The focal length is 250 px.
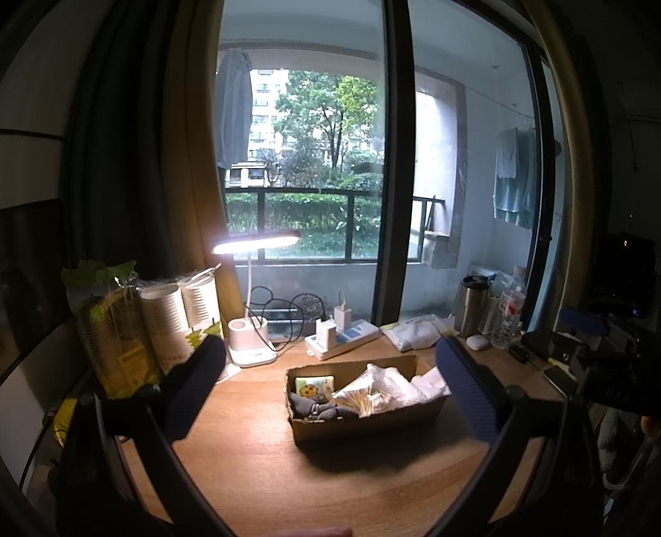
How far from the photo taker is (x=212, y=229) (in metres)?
0.476

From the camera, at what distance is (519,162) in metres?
1.344

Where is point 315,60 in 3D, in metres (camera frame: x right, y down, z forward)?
(-0.049, -0.758, 0.704)

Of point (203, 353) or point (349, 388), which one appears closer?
point (203, 353)

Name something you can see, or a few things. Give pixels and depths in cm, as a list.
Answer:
- dark grey sock (316, 409): 32.5 cm
- shallow cardboard box (368, 421): 32.0 cm
- small yellow tissue pack (314, 386): 40.3 cm

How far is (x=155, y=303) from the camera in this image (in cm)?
31.8

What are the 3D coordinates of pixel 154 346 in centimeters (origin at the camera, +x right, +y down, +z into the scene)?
(-29.4, 13.5, 33.8)

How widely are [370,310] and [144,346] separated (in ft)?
2.352

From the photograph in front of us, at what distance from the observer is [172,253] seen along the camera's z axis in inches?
17.51

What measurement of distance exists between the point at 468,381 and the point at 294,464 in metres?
0.335

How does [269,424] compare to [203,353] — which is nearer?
[203,353]

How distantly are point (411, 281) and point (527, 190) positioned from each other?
4.242 ft

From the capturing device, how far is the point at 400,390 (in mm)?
375

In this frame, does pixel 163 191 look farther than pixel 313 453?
Yes

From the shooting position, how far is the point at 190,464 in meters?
0.243

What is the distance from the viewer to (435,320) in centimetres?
66.5

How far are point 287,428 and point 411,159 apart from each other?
70.8 centimetres

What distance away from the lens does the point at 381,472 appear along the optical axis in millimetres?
270
